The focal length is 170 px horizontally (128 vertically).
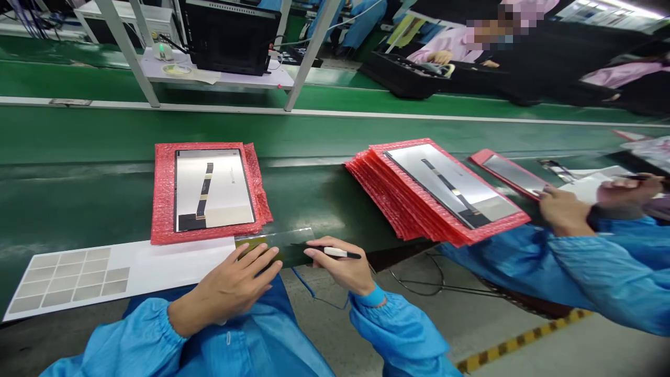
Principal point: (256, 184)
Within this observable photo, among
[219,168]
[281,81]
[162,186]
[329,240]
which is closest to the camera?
[329,240]

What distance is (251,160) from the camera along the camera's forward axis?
426mm

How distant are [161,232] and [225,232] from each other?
0.11m

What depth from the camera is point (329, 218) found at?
40.0 centimetres

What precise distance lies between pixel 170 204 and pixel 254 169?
0.22 m

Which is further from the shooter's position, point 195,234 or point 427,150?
point 427,150

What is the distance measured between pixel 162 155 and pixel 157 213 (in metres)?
0.17

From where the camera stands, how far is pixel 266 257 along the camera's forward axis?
290mm

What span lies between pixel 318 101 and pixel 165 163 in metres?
0.93

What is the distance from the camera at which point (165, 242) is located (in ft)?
0.96

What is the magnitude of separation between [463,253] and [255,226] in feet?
3.29

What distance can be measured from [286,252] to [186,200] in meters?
0.24

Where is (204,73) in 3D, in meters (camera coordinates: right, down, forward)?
(-0.163, -0.457, 0.516)

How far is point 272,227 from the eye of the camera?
369 mm

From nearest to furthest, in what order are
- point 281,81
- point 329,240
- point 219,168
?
point 329,240 < point 219,168 < point 281,81

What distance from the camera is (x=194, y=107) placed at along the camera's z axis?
0.57 m

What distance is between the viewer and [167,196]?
0.33 metres

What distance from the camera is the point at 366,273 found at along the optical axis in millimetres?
265

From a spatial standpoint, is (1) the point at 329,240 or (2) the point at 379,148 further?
(2) the point at 379,148

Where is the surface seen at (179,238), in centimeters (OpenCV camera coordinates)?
(-14.0, 12.8, 29.9)

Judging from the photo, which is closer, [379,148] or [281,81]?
[379,148]

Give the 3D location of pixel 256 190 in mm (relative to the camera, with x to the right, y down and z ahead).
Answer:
(-1, 19, 394)

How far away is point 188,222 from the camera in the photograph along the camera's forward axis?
31.0cm
